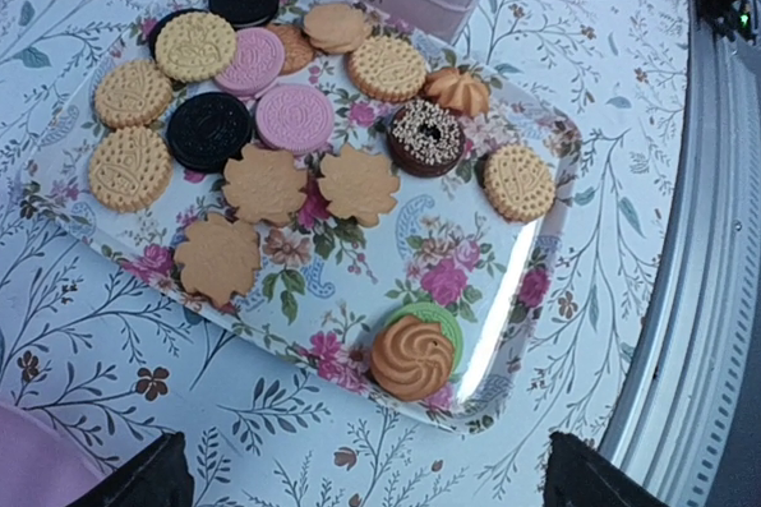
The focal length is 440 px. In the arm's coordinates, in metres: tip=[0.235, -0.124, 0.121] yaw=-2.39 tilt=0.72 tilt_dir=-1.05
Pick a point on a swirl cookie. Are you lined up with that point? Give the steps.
Swirl cookie: at (411, 356)
Where the gripper would land if lowered straight down: (322, 405)
Offset right in the picture ≈ 0.039 m
Offset up in the picture ≈ 0.025 m
Picture right, in the arm's axes = (cos(yaw), sin(yaw)) = (cos(-2.39), sin(-2.39)) = (-0.731, -0.683)
Picture up, in the arm's axes = (-sin(yaw), cos(yaw)) = (0.683, -0.731)
Move = offset right * picture right + offset up * picture up = 0.039 * (-0.731, -0.683) + 0.025 * (0.683, -0.731) = (-0.011, -0.045) m
New position = tip + move = (0.235, -0.124) + (-0.011, -0.045) = (0.224, -0.169) m
Length of the move = sqrt((-0.011)^2 + (-0.045)^2) = 0.046 m
Lined up (within 0.02 m)? 0.046 >= 0.02, so no
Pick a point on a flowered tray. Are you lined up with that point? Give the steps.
Flowered tray: at (332, 280)
Where the gripper would land if lowered straight down: (322, 405)
Offset right in the picture ≈ 0.005 m
Offset up in the picture ≈ 0.064 m
Picture right, in the arm's axes = (cos(yaw), sin(yaw)) = (cos(-2.39), sin(-2.39)) = (-0.731, -0.683)
Picture up, in the arm's axes = (-sin(yaw), cos(yaw)) = (0.683, -0.731)
Move = offset right * picture right + offset up * picture up = 0.005 * (-0.731, -0.683) + 0.064 * (0.683, -0.731) = (0.040, -0.050) m
New position = tip + move = (0.235, -0.124) + (0.040, -0.050) = (0.275, -0.174) m
Length of the move = sqrt(0.040^2 + (-0.050)^2) = 0.064 m
Lined up (within 0.02 m)? 0.064 >= 0.02, so no
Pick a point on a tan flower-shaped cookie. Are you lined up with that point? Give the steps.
Tan flower-shaped cookie: at (358, 184)
Where the gripper would land if lowered straight down: (322, 405)
Offset right in the picture ≈ 0.015 m
Offset up in the picture ≈ 0.111 m
Picture right, in the arm's axes = (cos(yaw), sin(yaw)) = (cos(-2.39), sin(-2.39)) = (-0.731, -0.683)
Picture up, in the arm's axes = (-sin(yaw), cos(yaw)) = (0.683, -0.731)
Move = offset right * picture right + offset up * picture up = 0.015 * (-0.731, -0.683) + 0.111 * (0.683, -0.731) = (0.065, -0.091) m
New position = tip + move = (0.235, -0.124) + (0.065, -0.091) = (0.300, -0.215) m
Length of the move = sqrt(0.065^2 + (-0.091)^2) = 0.112 m
Lined up (within 0.02 m)? 0.112 >= 0.02, so no
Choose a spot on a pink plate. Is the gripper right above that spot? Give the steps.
Pink plate: at (22, 473)
Where the gripper would land if lowered straight down: (322, 405)
Offset right in the picture ≈ -0.165 m
Offset up in the picture ≈ -0.052 m
Picture right, in the arm's axes = (cos(yaw), sin(yaw)) = (cos(-2.39), sin(-2.39)) = (-0.731, -0.683)
Picture up, in the arm's axes = (-sin(yaw), cos(yaw)) = (0.683, -0.731)
Move = offset right * picture right + offset up * picture up = -0.165 * (-0.731, -0.683) + (-0.052) * (0.683, -0.731) = (0.085, 0.151) m
New position = tip + move = (0.235, -0.124) + (0.085, 0.151) = (0.320, 0.027) m
Length of the move = sqrt(0.085^2 + 0.151^2) = 0.173 m
Lined up (within 0.02 m)? 0.173 >= 0.02, so no
